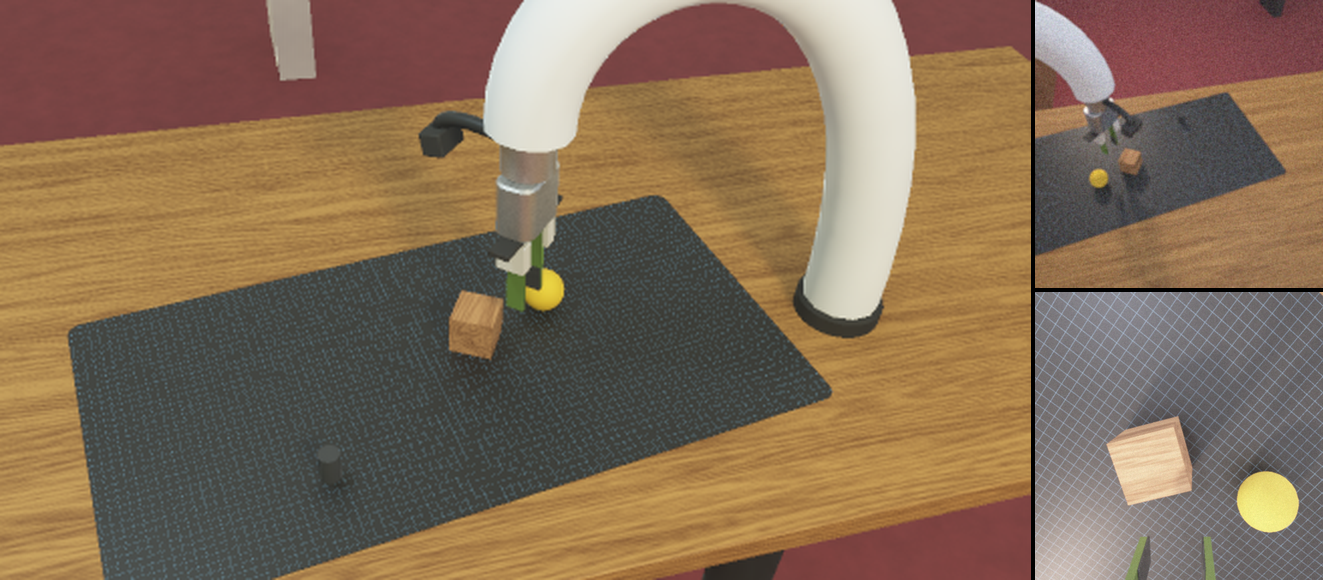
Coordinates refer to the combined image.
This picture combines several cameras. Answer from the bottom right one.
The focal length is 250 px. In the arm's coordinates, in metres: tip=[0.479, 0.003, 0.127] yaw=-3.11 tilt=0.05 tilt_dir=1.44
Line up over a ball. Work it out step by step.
Ball: at (1267, 501)
Going straight down, the gripper lands at: (1181, 497)
Error right in the image ≈ 0.059 m
Error up in the image ≈ 0.018 m
Image right, in the arm's axes = (cos(yaw), sin(yaw)) = (cos(-3.11), sin(-3.11)) = (-1.000, -0.032)
Image up, in the arm's axes = (-sin(yaw), cos(yaw)) = (0.032, -1.000)
Move = error right · image right + error up · image up = 0.059 · (-1.000, -0.032) + 0.018 · (0.032, -1.000) = (-0.058, -0.020) m
New position = tip + move = (0.479, 0.003) + (-0.058, -0.020) = (0.421, -0.017) m
Distance to move = √((-0.058)² + (-0.020)²) = 0.061 m
Lined up to begin with (within 0.02 m)? 0.061 ≥ 0.02, so no
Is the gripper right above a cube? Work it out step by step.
Cube: at (1152, 460)
Going straight down, the gripper lands at: (1181, 497)
Error right in the image ≈ -0.016 m
Error up in the image ≈ 0.047 m
Image right, in the arm's axes = (cos(yaw), sin(yaw)) = (cos(-3.11), sin(-3.11)) = (-1.000, -0.032)
Image up, in the arm's axes = (-sin(yaw), cos(yaw)) = (0.032, -1.000)
Move = error right · image right + error up · image up = -0.016 · (-1.000, -0.032) + 0.047 · (0.032, -1.000) = (0.018, -0.046) m
New position = tip + move = (0.479, 0.003) + (0.018, -0.046) = (0.497, -0.043) m
Distance to move = √(0.018² + (-0.046)²) = 0.049 m
Lined up (within 0.02 m)? 0.049 ≥ 0.02, so no
